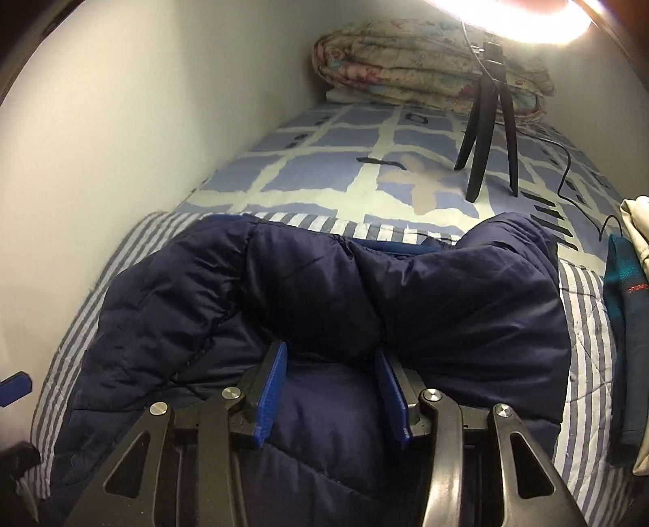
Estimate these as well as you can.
The estimated distance from the navy puffer jacket at pixel column 324, row 291 to the surface at column 317, row 80 is 755 mm.
The 3D distance between the surface at column 149, row 183 and the surface at column 385, row 211 comes to 426 mm.
Relative to the camera, the navy puffer jacket at pixel column 324, row 291 sits at a depth of 113 mm.
From the camera's viewpoint, the farther of the surface at column 317, row 80 and the surface at column 142, row 123 is the surface at column 317, row 80.
From the lens, the surface at column 255, row 206 is about 332 mm away.
